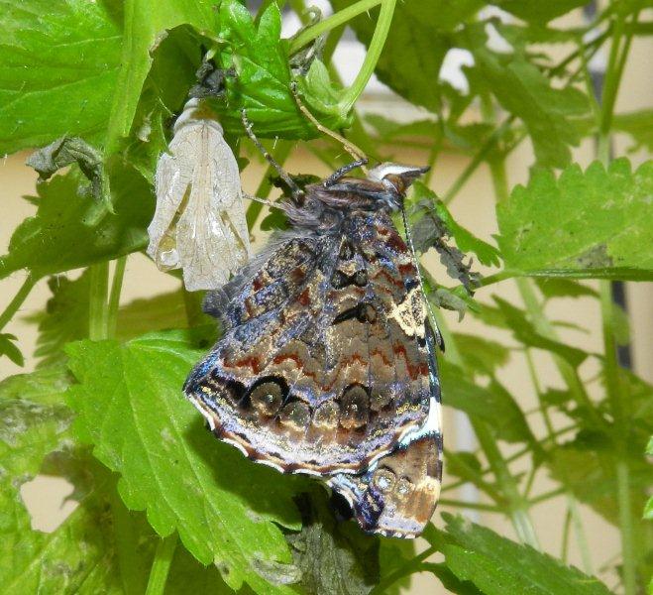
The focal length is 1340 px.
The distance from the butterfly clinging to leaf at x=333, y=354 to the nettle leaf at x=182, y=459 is 0.020 meters.
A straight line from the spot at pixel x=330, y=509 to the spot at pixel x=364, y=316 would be 0.022 meters long.
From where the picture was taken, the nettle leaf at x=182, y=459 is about 0.141 meters away.
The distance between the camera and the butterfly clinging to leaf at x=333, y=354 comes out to 0.146 meters.
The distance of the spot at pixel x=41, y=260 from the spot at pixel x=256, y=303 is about 0.025 meters.
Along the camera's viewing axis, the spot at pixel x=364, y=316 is 0.146 meters out.
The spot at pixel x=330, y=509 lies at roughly 0.148 meters from the camera.
